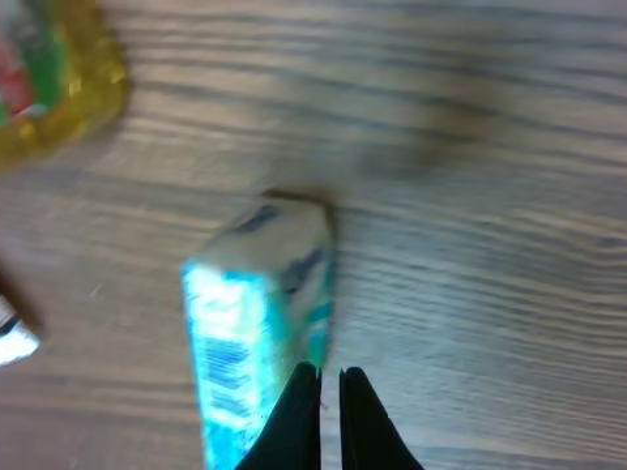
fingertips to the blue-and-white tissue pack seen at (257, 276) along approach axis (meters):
0.012
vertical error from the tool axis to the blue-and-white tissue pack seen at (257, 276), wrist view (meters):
up 0.022
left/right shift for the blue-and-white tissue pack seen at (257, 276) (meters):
left 0.019
